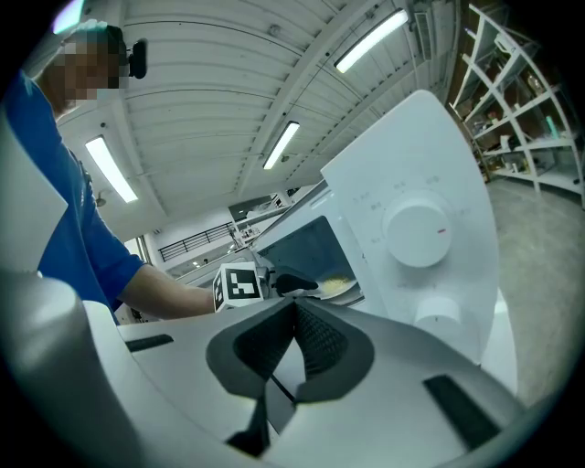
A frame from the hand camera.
Is a control panel in the frame? True or false? true
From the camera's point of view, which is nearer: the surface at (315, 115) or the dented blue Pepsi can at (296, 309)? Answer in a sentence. I can't tell, because I don't see any dented blue Pepsi can.
Could you work out the distance between the surface at (171, 202) and the surface at (187, 122)? Use meters. Roughly is fine. Tell me briefly. approx 2.0 metres
